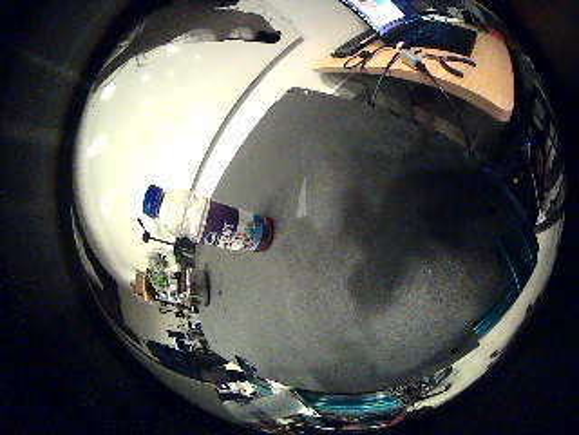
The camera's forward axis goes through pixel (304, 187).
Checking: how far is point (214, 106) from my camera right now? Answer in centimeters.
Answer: Looks like 54.4 centimeters.
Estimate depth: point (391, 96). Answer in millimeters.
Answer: It's 500 millimeters away.
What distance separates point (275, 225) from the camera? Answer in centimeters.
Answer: The depth is 22.7 centimeters.
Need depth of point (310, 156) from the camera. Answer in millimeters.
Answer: The depth is 239 millimeters.
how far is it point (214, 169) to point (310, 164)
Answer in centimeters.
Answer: The distance is about 80.0 centimeters.
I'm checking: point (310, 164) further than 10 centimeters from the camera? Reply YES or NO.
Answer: YES
